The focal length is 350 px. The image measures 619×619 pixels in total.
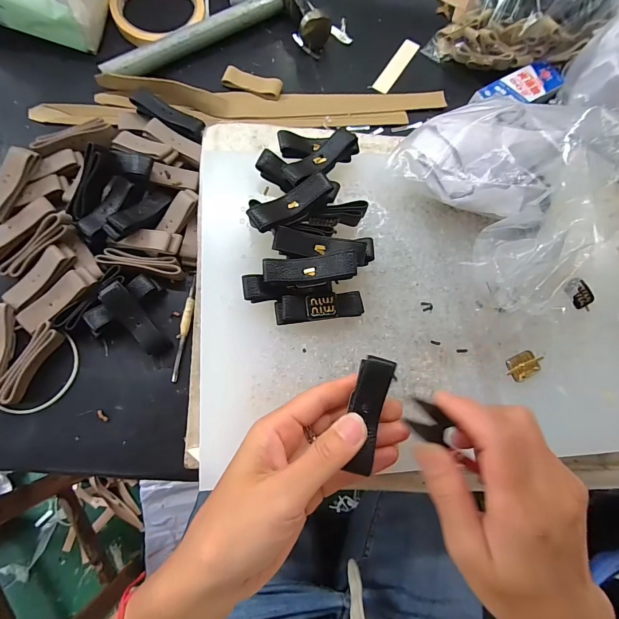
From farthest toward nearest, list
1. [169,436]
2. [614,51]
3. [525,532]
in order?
1. [614,51]
2. [169,436]
3. [525,532]

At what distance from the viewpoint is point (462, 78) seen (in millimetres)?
394

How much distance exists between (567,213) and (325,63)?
29.1cm

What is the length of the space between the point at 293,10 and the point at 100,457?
47.5 cm

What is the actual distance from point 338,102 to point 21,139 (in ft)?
1.009

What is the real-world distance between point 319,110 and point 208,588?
39.9 cm

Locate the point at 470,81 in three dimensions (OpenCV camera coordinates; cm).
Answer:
(18.0, -25.4, 39.2)

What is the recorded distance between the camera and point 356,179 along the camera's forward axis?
29.9 cm

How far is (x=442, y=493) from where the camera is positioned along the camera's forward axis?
18.4 cm

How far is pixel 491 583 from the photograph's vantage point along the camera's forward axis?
0.172 m

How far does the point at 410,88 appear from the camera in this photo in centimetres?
38.9

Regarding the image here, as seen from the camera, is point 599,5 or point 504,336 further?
point 599,5

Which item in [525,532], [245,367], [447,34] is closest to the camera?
[525,532]

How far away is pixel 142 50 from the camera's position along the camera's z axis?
338 millimetres

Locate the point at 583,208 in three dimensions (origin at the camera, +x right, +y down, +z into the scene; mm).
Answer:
(224, -83, 287)

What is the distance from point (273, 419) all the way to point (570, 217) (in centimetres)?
28.9

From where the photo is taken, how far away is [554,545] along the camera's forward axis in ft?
0.528

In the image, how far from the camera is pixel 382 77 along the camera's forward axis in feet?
1.276

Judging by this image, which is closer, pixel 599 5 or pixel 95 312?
pixel 95 312

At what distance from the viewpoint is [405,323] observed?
27.5 centimetres

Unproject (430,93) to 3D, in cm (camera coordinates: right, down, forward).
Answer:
(13.3, -23.7, 38.6)

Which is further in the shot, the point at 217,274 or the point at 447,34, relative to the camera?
the point at 447,34

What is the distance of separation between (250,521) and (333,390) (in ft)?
0.271
